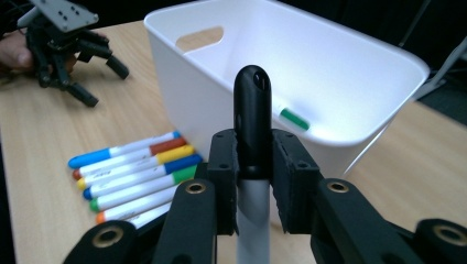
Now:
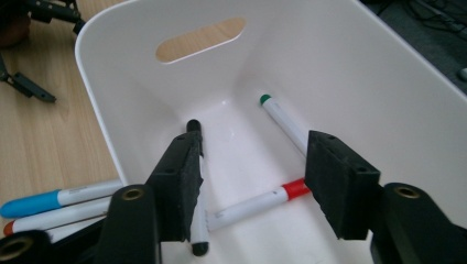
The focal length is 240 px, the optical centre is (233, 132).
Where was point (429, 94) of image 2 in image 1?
[328, 34]
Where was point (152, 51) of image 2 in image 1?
[174, 42]
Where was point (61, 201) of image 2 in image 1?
[112, 153]
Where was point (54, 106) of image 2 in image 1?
[94, 109]
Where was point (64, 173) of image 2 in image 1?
[108, 144]
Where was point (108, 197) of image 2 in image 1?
[146, 148]
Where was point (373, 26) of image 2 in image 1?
[292, 12]
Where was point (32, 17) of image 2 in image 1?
[79, 57]
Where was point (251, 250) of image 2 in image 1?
hidden
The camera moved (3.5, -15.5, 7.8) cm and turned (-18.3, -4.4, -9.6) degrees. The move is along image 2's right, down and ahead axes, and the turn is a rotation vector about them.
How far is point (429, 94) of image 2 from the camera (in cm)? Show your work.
Match in image 1: (328, 34)
Lens distortion: small
With the camera's turn undone = (328, 34) rotated by (18.3, 4.4, 9.6) degrees = (399, -54)
Shift in y = -54 − 94 = -148 px
Pixels from centre = -54 − 132 = -186 px
Depth = (focal length × move down − pixels from centre × move ahead) ÷ shift = (240 × (-15.5) − (-186) × 7.8) ÷ (-148) = (-3720 − (-1450.8)) ÷ (-148) = -2269.2 ÷ (-148) = 15.3 cm
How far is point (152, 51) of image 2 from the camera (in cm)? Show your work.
Match in image 1: (174, 42)
Lens distortion: small
With the camera's turn undone = (174, 42) rotated by (18.3, 4.4, 9.6) degrees = (209, -68)
Shift in y = -68 − 51 = -119 px
Pixels from centre = -68 − 132 = -200 px
Depth = (focal length × move down − pixels from centre × move ahead) ÷ shift = (240 × (-15.5) − (-200) × 7.8) ÷ (-119) = (-3720 − (-1560)) ÷ (-119) = -2160 ÷ (-119) = 18.2 cm
